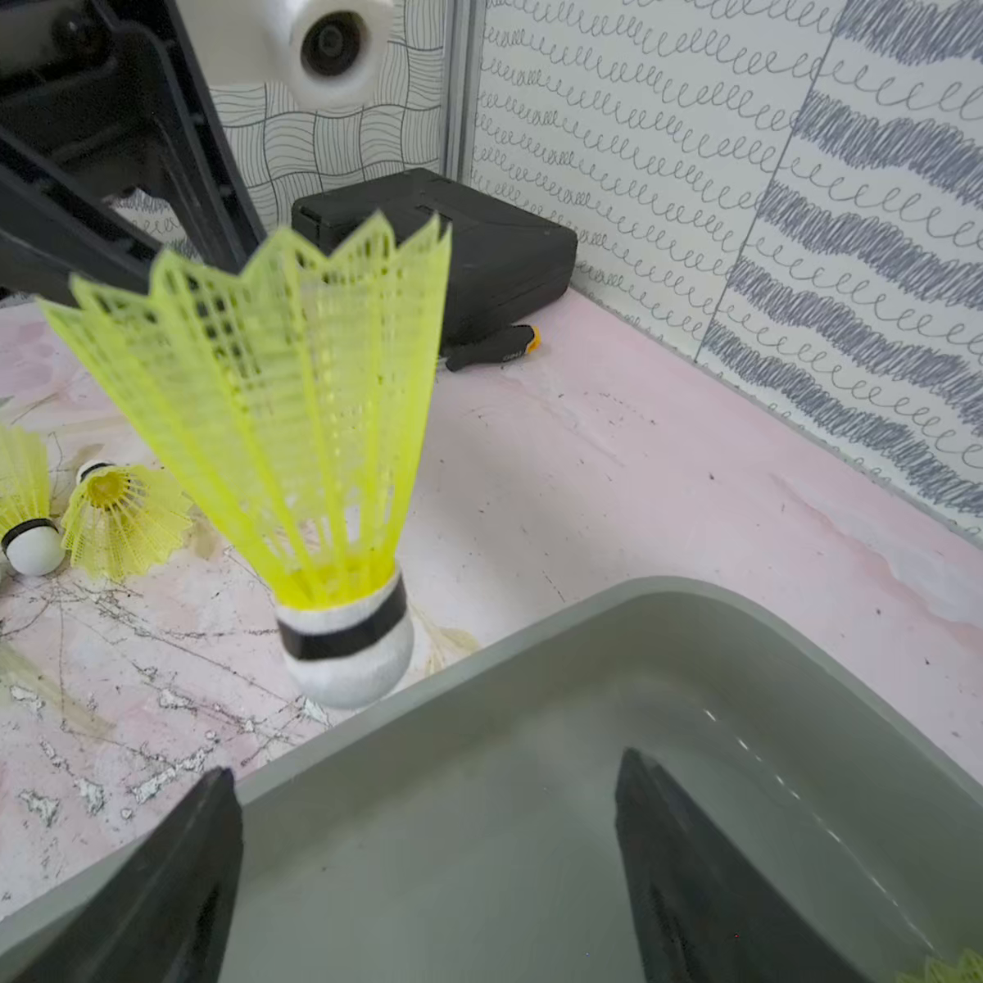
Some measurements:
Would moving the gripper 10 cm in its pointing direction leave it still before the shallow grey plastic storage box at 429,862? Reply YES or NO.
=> NO
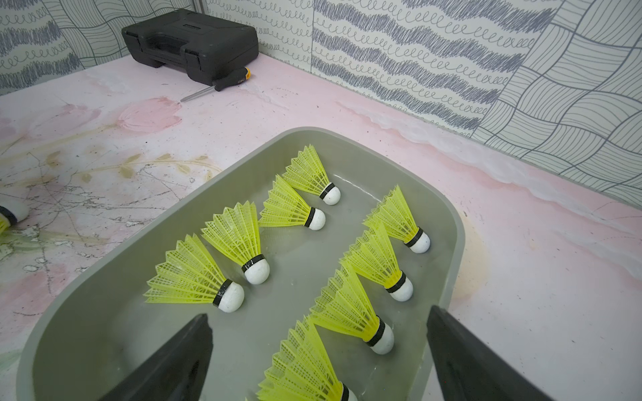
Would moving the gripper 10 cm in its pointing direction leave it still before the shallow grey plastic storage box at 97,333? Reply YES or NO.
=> NO
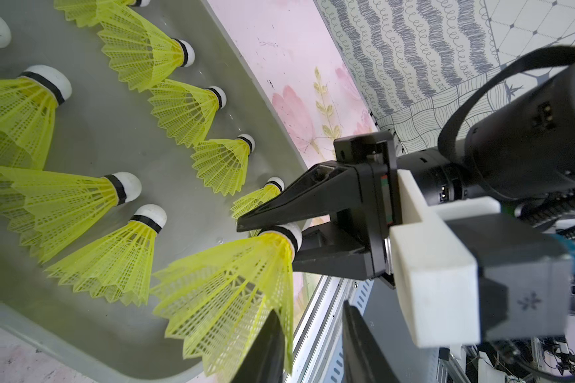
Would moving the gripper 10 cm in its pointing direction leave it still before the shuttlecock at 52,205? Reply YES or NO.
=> NO
